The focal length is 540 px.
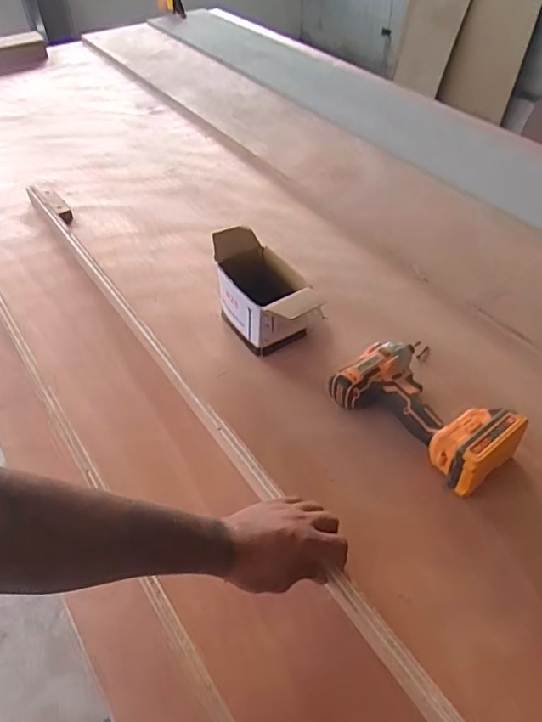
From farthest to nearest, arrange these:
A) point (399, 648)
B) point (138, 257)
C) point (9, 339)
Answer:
point (138, 257), point (9, 339), point (399, 648)

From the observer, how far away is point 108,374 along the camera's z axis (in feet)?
2.668

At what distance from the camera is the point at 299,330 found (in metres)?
0.853

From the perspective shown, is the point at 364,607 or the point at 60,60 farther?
the point at 60,60

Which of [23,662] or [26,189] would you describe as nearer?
[26,189]

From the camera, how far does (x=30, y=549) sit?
39.7 cm

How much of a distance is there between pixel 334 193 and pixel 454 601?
87.4cm

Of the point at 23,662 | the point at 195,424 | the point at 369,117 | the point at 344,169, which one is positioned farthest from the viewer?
the point at 369,117

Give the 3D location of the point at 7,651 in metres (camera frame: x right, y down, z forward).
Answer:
(-0.664, 0.730, 1.357)

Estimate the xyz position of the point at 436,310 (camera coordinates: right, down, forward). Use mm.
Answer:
(278, -85, 908)

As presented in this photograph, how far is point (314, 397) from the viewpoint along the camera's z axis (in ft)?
2.504

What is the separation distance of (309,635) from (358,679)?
6.1cm

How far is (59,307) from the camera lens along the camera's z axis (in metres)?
0.930

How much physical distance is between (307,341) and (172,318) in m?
0.231

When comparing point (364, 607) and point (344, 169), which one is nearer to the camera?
point (364, 607)

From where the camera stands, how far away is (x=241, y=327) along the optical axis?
2.813 ft

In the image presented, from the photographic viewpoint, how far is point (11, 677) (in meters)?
1.312

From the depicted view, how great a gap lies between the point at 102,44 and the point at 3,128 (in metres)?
0.945

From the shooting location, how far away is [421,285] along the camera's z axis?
0.961 m

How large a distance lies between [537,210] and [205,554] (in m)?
1.111

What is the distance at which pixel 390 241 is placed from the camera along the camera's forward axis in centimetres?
105.0

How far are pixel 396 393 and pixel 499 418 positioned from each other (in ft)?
0.447

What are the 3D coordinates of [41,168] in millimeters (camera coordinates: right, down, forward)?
(-560, -469, 1315)
